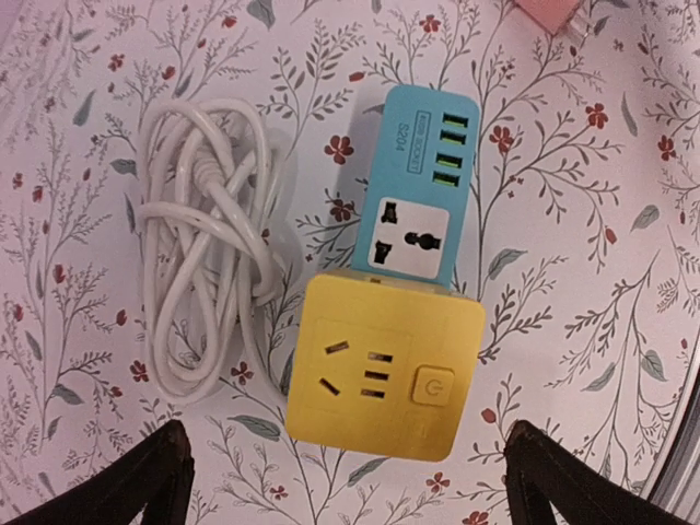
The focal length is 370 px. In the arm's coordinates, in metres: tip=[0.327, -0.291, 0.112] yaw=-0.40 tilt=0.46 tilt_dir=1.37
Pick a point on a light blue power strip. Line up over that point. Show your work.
Light blue power strip: pixel (421, 186)
Spot straight below the gripper: (355, 417)
Error right in the picture ≈ 0.027 m
Error up in the picture ≈ 0.087 m
Picture right, in the arm's axes = (cos(yaw), sin(yaw)) = (cos(-0.40), sin(-0.40)) = (0.921, -0.389)
Picture up, in the arm's axes = (-sin(yaw), cos(yaw)) = (0.389, 0.921)
Move = error right × picture right + error up × picture up = 0.027 × (0.921, -0.389) + 0.087 × (0.389, 0.921) = (0.059, 0.070) m
Goal = tip + move = (0.327, -0.291) + (0.059, 0.070) = (0.386, -0.221) m
Distance to move = √(0.059² + 0.070²) = 0.092 m
Lined up before the move (within 0.02 m)? 0.092 ≥ 0.02, so no
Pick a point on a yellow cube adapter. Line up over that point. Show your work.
Yellow cube adapter: pixel (383, 366)
Spot straight below the gripper: (355, 417)
Error right in the picture ≈ 0.010 m
Error up in the picture ≈ 0.018 m
Picture right, in the arm's axes = (cos(yaw), sin(yaw)) = (cos(-0.40), sin(-0.40)) = (0.921, -0.389)
Picture up, in the arm's axes = (-sin(yaw), cos(yaw)) = (0.389, 0.921)
Move = error right × picture right + error up × picture up = 0.010 × (0.921, -0.389) + 0.018 × (0.389, 0.921) = (0.016, 0.013) m
Goal = tip + move = (0.327, -0.291) + (0.016, 0.013) = (0.343, -0.278) m
Distance to move = √(0.016² + 0.013²) = 0.021 m
Lined up before the move (within 0.02 m)? 0.021 ≥ 0.02, so no
